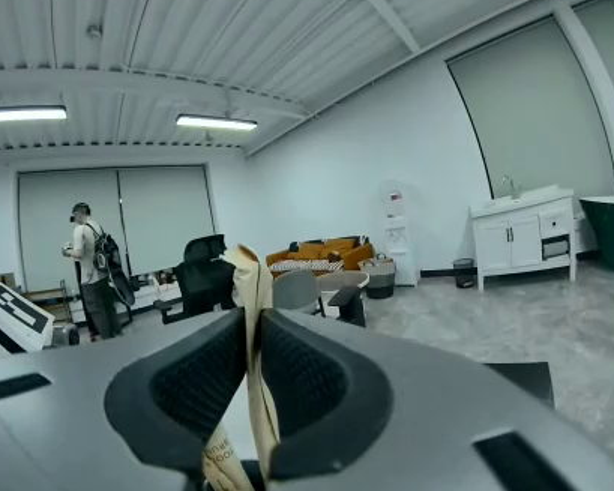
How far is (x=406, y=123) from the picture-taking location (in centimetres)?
298.7

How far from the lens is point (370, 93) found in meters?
3.14

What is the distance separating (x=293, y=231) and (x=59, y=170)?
4.77 meters

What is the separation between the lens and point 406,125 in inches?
118.12

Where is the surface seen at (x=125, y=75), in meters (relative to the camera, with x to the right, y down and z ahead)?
(-1.913, -1.801, 1.516)

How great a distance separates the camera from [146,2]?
865 mm

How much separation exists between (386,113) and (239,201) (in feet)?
11.40

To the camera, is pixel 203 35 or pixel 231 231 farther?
pixel 231 231

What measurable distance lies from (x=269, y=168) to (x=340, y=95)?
2276 millimetres

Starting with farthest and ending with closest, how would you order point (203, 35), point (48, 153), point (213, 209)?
point (213, 209), point (48, 153), point (203, 35)

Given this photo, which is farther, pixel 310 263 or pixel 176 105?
pixel 310 263

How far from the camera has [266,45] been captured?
1.92 meters

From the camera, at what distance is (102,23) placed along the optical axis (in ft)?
2.73

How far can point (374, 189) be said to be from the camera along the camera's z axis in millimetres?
3576

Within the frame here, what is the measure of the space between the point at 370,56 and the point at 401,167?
1.66 metres

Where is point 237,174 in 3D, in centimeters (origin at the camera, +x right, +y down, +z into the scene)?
(-156.0, -160.7, 489.3)

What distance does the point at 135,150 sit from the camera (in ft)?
10.65

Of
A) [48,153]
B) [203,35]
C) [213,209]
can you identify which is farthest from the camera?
[213,209]

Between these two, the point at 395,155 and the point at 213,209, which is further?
the point at 213,209

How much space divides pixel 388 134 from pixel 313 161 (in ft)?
4.86

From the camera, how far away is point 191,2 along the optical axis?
1063 mm

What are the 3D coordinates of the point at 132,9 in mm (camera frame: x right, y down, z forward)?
(-1323, -1885, 869)

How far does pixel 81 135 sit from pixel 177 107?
1.80 metres
